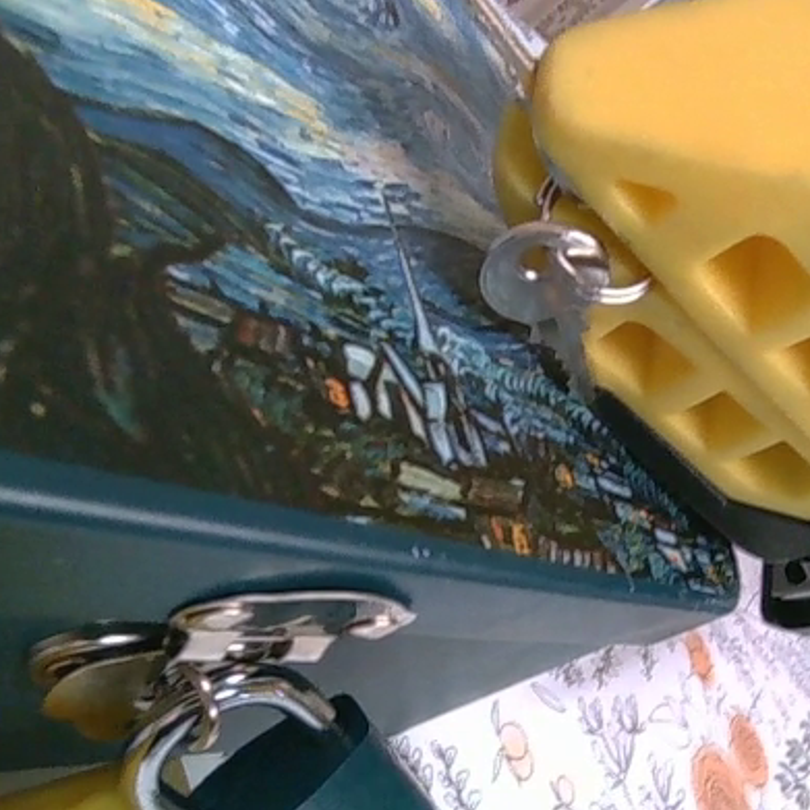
Prompt: Does the silver key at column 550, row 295 have to shift right or left so it's in the horizontal middle of the photo?
[a] left
[b] right
Response: a

Prompt: Would advancing the gripper 60 mm along its pointing direction carry the fingertips beyond the point level with the silver key?
[a] Yes
[b] No
Response: a

